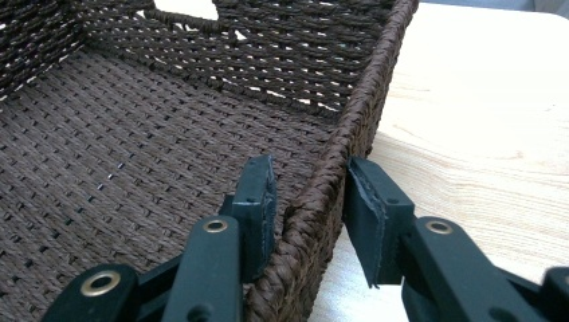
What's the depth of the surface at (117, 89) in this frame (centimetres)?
The depth is 30.6 centimetres.
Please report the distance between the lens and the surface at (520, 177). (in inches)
Around 8.6 inches.
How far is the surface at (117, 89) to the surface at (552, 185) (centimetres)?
About 39.4 centimetres.
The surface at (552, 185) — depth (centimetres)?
About 21.1 centimetres from the camera.
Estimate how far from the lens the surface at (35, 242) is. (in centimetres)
The camera is 21.1 centimetres from the surface at (35, 242).
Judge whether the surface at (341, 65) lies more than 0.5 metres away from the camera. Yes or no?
no
